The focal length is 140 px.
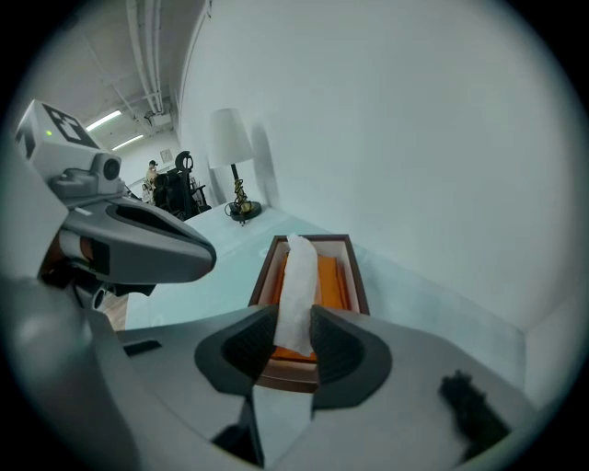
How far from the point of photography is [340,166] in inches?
11.05

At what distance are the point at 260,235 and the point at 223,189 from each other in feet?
3.214

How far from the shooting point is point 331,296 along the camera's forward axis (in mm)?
159

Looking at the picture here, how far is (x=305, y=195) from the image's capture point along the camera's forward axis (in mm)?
407

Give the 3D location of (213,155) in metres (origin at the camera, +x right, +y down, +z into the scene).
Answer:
(-0.262, -0.250, 0.370)

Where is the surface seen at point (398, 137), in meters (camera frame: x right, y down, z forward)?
(0.171, -0.161, 0.171)

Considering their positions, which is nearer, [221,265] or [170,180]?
[221,265]

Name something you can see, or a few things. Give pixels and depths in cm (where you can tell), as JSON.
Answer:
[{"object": "white tissue", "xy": [297, 275]}, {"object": "box", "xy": [356, 275], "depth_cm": 16.1}]

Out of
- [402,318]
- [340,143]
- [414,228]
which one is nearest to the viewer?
[402,318]

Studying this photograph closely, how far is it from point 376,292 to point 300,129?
0.408 meters

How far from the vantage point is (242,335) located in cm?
6.1

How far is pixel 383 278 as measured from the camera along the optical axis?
25.0 centimetres

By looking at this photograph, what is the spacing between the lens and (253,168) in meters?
0.559

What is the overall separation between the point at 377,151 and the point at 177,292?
52.6 cm

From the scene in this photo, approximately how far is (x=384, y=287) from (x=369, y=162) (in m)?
0.242

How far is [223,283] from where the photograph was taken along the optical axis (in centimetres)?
27.9

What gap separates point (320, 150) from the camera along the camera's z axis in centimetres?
29.7

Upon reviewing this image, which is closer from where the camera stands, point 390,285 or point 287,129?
point 390,285
